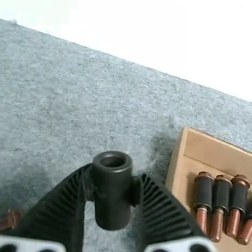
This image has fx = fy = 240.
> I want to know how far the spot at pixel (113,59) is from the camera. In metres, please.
0.430
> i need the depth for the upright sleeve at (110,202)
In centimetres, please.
11.7
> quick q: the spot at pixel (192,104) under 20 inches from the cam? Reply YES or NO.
YES
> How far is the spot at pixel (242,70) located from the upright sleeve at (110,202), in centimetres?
40.0
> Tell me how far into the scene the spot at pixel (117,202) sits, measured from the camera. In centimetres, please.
11.9
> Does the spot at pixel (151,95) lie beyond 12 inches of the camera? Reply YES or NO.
YES
